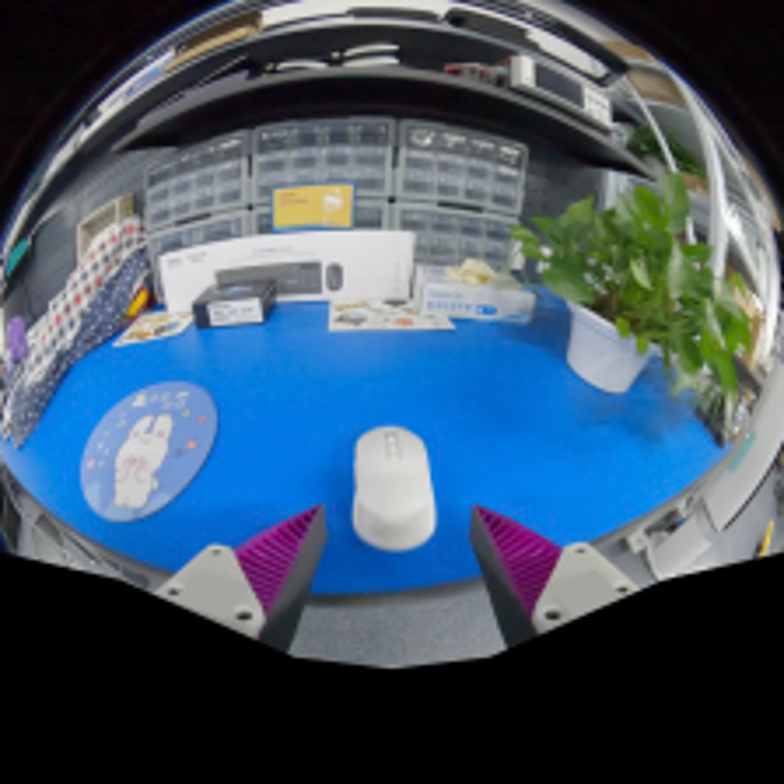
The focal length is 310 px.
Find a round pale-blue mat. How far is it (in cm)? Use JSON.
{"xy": [148, 446], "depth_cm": 24.6}
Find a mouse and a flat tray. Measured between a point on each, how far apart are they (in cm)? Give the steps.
Mouse: at (393, 484), depth: about 21.8 cm
Flat tray: at (155, 327), depth: about 47.9 cm
Difference in the image plane: about 53.1 cm
Depth difference = 47.9 - 21.8 = 26.1 cm
Total distance = sqrt(difference in the image plane^2 + depth difference^2) = sqrt(53.1^2 + 26.1^2) = 59.2 cm
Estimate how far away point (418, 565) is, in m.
0.195
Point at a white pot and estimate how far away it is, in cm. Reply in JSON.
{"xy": [607, 348], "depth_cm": 34.3}
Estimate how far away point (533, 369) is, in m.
0.417
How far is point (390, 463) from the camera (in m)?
0.237
